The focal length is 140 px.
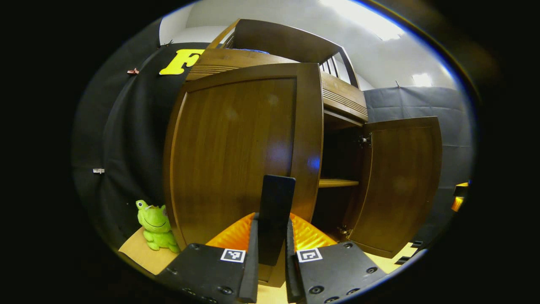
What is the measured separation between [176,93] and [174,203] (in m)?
0.709

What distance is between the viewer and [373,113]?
3.166 feet

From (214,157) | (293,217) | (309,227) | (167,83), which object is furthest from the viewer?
(167,83)

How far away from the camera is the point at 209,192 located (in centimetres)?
18.6

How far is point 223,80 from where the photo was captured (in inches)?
7.21

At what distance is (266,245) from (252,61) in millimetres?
420

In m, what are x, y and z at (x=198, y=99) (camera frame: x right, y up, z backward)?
(-0.129, 0.111, -0.202)

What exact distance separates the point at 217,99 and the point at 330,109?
0.312 meters

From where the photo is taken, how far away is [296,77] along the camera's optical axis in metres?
0.165

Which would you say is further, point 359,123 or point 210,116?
point 359,123

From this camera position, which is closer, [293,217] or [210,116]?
[293,217]

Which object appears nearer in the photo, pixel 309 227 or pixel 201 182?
pixel 309 227

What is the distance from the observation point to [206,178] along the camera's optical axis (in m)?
0.188

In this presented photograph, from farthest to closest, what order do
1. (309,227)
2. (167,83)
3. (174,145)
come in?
(167,83) > (174,145) > (309,227)

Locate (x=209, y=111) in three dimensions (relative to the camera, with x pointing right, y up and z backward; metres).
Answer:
(-0.097, 0.078, -0.193)

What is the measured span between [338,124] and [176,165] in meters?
0.504

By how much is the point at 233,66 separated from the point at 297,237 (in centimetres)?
38.0

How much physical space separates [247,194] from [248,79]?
187 millimetres

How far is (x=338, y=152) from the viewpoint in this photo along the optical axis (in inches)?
20.03

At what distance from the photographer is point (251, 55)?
0.276 metres

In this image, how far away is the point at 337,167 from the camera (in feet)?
1.660

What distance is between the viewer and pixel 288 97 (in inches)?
6.54

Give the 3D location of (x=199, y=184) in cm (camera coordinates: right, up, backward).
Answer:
(-11.2, -5.7, -19.2)
